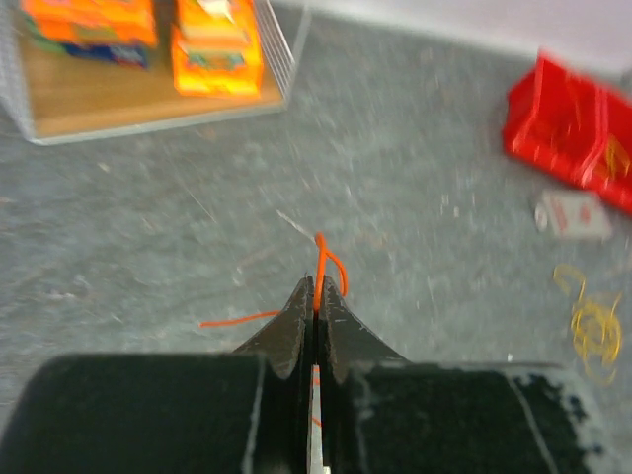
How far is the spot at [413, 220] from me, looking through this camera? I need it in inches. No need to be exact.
Somewhere near 20 in.

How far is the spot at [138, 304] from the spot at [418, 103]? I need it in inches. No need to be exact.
Straight line: 19 in.

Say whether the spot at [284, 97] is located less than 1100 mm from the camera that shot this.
yes

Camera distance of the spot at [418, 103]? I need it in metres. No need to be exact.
Roughly 0.60 m from the viewpoint.

